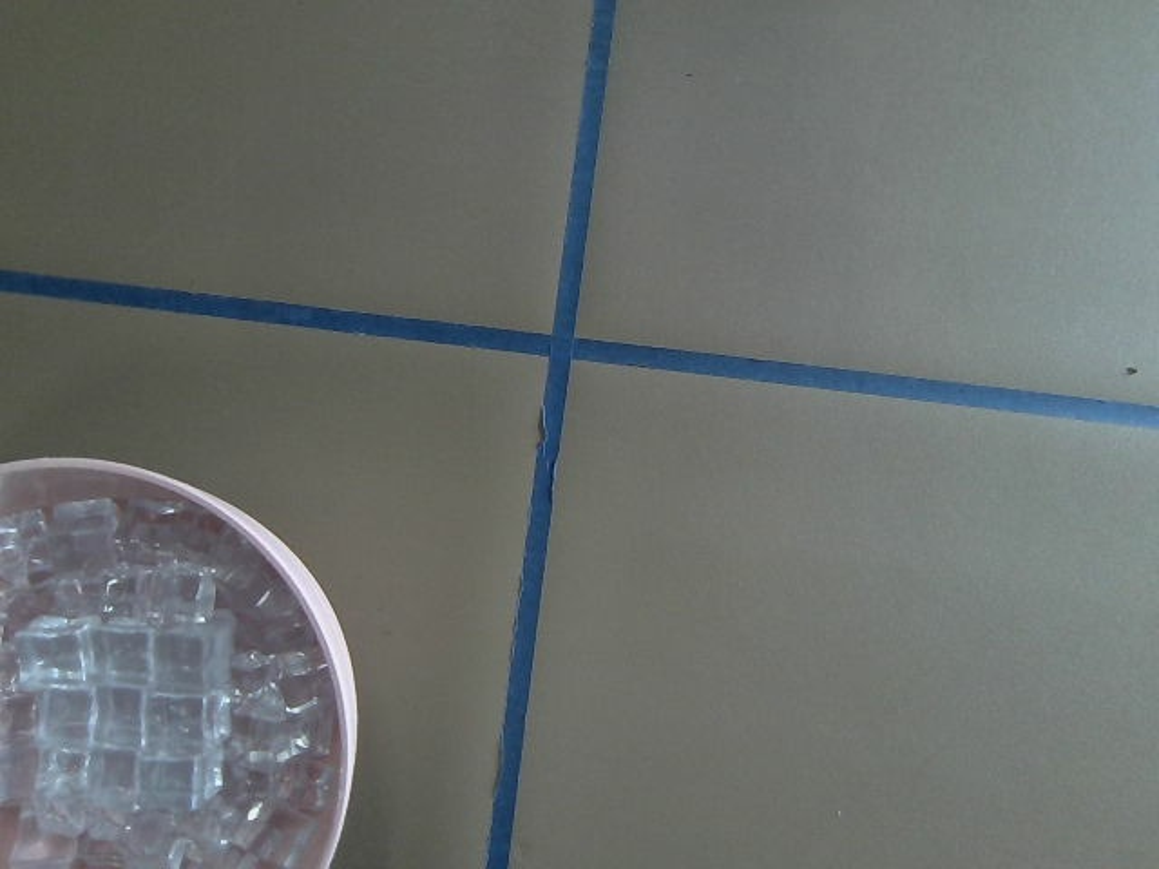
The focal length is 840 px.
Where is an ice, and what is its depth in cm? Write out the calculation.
Pixel: (55, 647)
Opposite edges: (19, 652), (89, 652)
Size in the image = 89 − 19 = 70 px
Real size ≈ 2.7 cm
Distance from the camera = focal length × real size / size in the image = 840 × 2.7 / 70 = 32.4 cm
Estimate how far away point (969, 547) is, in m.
0.384
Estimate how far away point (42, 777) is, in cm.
32.6
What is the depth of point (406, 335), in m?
0.387
